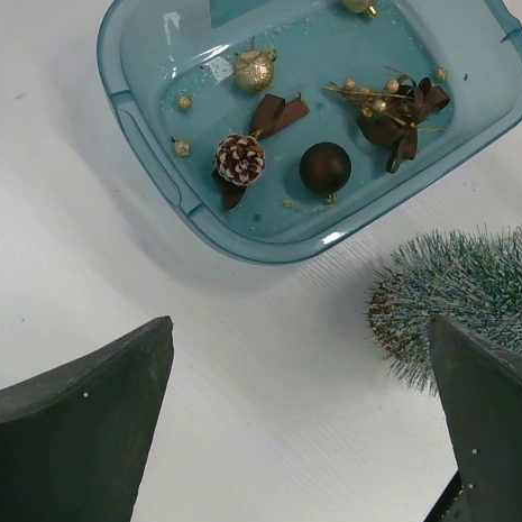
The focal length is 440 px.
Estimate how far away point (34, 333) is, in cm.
34.8
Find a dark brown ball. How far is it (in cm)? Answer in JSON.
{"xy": [324, 162], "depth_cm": 38.7}
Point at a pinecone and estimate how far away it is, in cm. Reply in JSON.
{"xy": [239, 159], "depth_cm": 37.5}
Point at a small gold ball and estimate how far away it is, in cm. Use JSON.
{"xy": [182, 146], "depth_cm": 39.3}
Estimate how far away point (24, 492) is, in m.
0.07
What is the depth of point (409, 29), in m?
0.48
